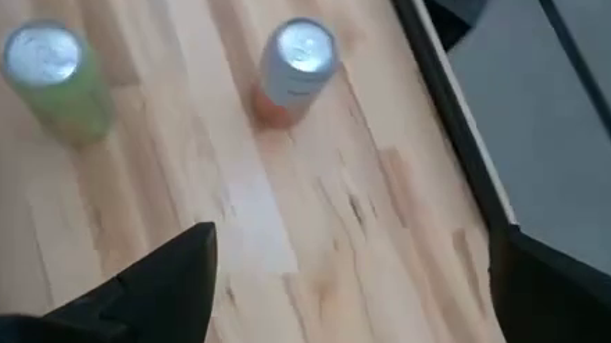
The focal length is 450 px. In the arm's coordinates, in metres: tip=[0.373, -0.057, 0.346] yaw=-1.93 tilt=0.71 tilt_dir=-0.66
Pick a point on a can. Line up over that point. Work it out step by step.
Can: at (49, 60)
Where the gripper would land: (232, 296)
Error right in the picture ≈ -0.154 m
Error up in the picture ≈ 0.158 m
Picture right, in the arm's axes = (cos(yaw), sin(yaw)) = (cos(-1.93), sin(-1.93)) = (-0.352, -0.936)
Picture up, in the arm's axes = (-sin(yaw), cos(yaw)) = (0.936, -0.352)
Move = error right × picture right + error up × picture up = -0.154 × (-0.352, -0.936) + 0.158 × (0.936, -0.352) = (0.202, 0.089) m
New position = tip + move = (0.373, -0.057) + (0.202, 0.089) = (0.575, 0.032) m
Length of the move = √(0.202² + 0.089²) = 0.221 m
Lined up before the move (within 0.02 m)? 0.221 ≥ 0.02, so no
